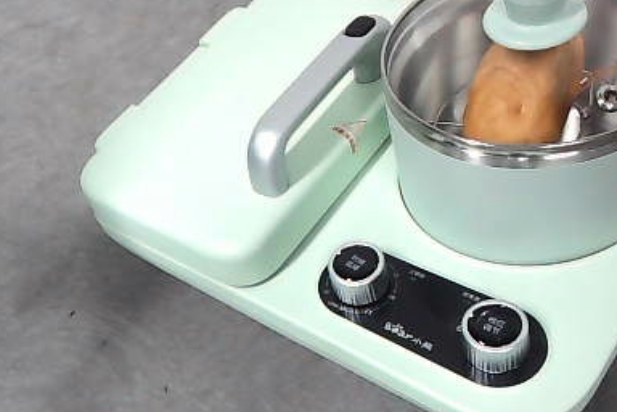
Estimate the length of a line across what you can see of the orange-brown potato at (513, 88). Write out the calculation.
Physical size: about 6.0 cm
Edges: (469, 88), (580, 88)
Size in the image = 580 - 469 = 111 px
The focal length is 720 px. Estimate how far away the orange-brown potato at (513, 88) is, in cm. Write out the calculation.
Depth = focal length * physical size / size in the image = 720 * 6.0 / 111 = 38.9 cm
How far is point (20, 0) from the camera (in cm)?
84.6
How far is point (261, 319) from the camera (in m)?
0.454
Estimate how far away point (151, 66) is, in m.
0.704
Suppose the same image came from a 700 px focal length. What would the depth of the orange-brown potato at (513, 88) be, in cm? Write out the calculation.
Depth = focal length * physical size / size in the image = 700 * 6.0 / 111 = 37.8 cm
